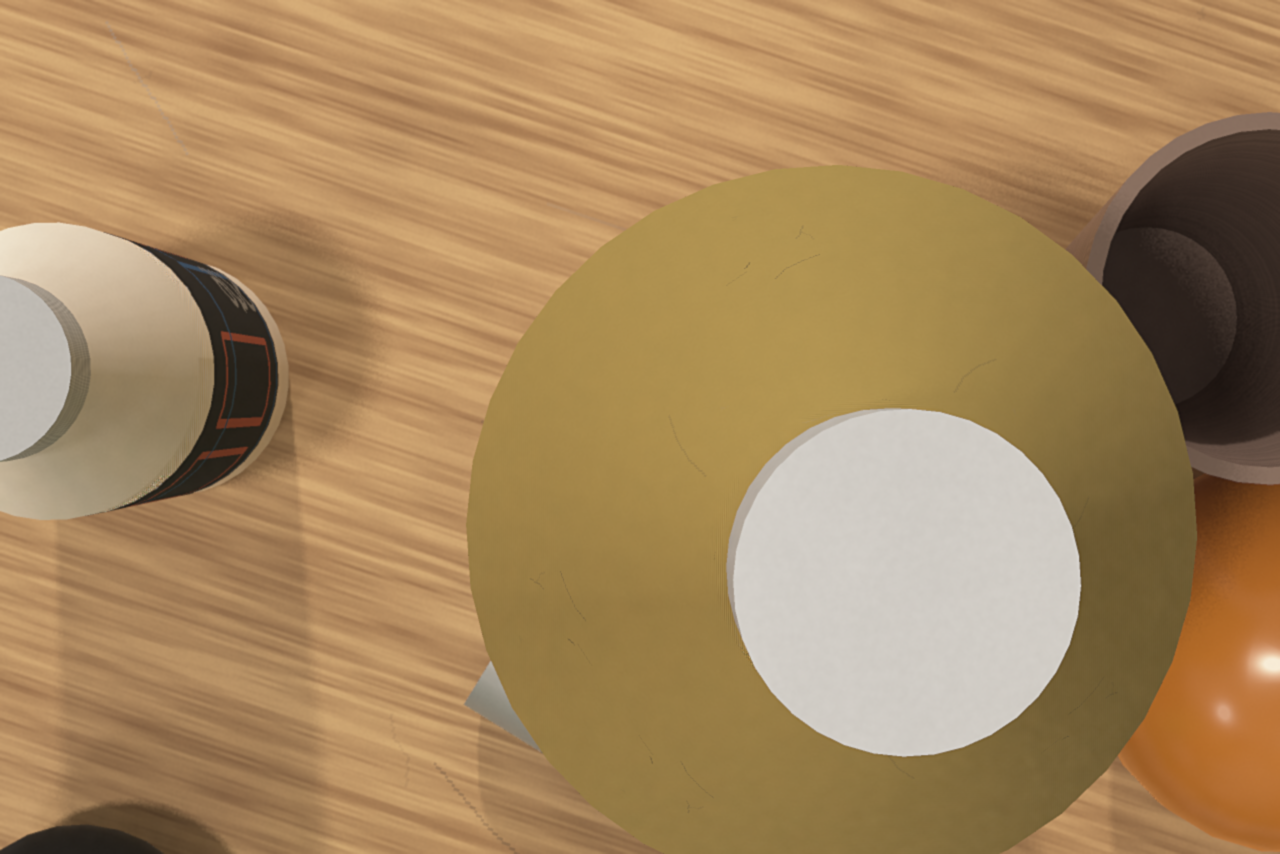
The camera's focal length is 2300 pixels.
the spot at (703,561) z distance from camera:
22.6 centimeters
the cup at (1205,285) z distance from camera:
50.5 centimeters
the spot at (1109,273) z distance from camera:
50.5 centimeters
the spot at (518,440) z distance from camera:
26.8 centimeters
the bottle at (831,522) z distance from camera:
19.9 centimeters
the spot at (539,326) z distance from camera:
27.5 centimeters
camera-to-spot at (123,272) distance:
39.7 centimeters
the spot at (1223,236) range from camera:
49.0 centimeters
